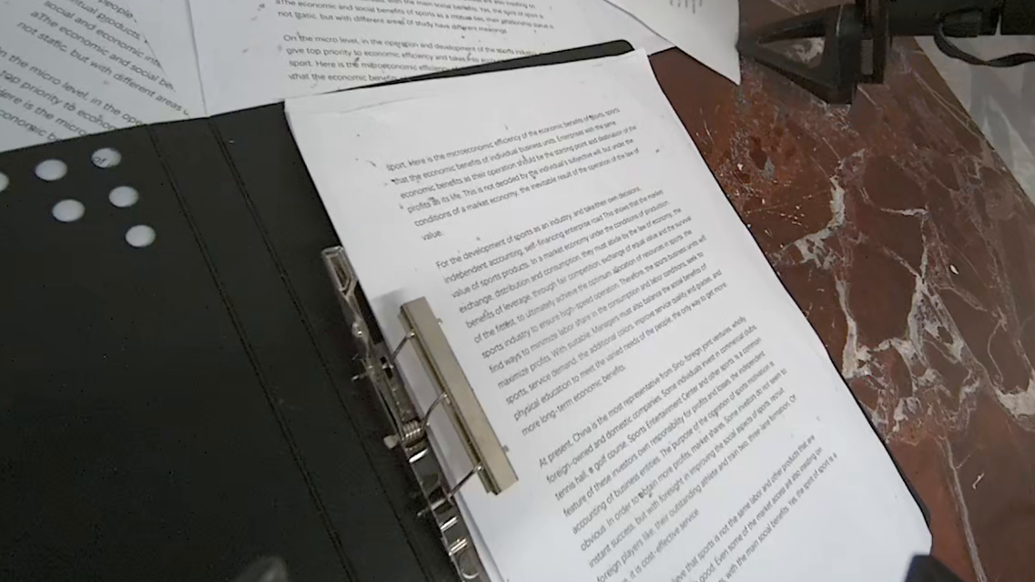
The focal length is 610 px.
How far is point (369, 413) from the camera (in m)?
0.216
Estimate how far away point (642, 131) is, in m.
0.349
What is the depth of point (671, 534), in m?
0.250
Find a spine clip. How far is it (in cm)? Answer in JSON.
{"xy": [458, 398], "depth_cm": 20.8}
